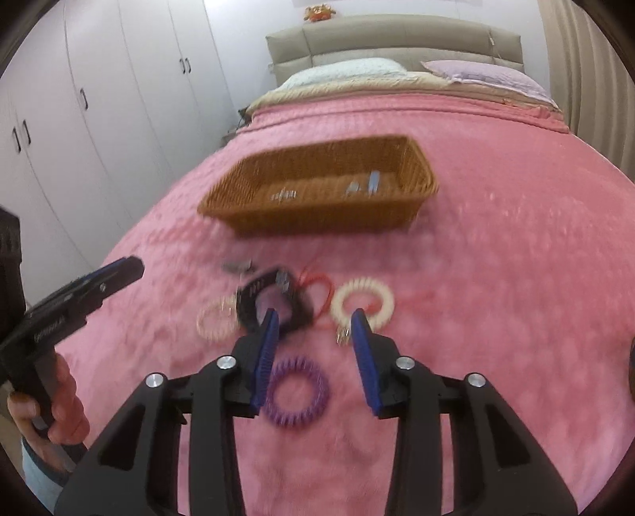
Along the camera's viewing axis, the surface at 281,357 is 0.185 metres out.
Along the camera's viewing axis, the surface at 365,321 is 0.109 metres out.
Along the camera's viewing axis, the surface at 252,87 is 1.644 metres out.
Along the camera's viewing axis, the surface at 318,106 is 0.930 metres out.
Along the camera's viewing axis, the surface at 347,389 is 0.155 metres out.
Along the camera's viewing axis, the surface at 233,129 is 1.741 metres out.
